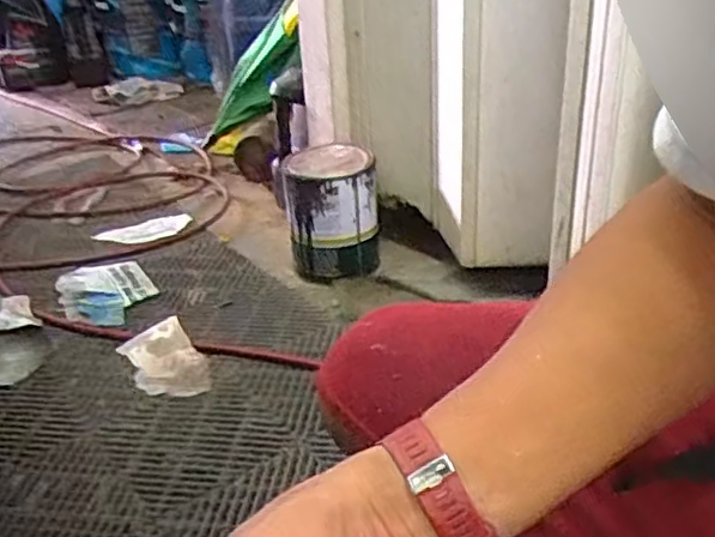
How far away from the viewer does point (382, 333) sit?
52.0 centimetres

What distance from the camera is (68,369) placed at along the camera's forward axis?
1.139 meters

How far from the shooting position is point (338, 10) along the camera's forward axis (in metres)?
1.312

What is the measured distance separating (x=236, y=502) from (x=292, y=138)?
862 millimetres

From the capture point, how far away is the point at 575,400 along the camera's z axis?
0.347 metres

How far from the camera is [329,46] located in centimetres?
133.5

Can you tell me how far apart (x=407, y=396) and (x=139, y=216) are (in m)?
1.251

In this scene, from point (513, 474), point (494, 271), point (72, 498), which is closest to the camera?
point (513, 474)

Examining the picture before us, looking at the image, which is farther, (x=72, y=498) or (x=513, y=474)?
(x=72, y=498)

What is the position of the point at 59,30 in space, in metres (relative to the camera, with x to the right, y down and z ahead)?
(-0.939, -0.748, 2.465)

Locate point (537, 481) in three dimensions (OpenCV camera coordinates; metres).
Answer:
(0.083, 0.098, 0.344)

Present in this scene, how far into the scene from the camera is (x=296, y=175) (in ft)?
4.219

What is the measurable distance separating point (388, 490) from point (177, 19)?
238.6 centimetres

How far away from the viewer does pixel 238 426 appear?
1019mm

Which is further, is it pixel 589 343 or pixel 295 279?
pixel 295 279

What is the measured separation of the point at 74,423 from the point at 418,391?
0.707 metres

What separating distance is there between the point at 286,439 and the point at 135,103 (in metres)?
1.600

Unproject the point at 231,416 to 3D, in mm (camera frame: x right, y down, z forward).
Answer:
(-171, 201, 1035)

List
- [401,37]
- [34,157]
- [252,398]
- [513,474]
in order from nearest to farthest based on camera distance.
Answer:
1. [513,474]
2. [252,398]
3. [401,37]
4. [34,157]

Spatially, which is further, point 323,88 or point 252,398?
point 323,88

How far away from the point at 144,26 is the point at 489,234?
1.699 m

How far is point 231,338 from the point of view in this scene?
117.4 centimetres

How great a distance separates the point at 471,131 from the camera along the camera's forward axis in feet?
3.649
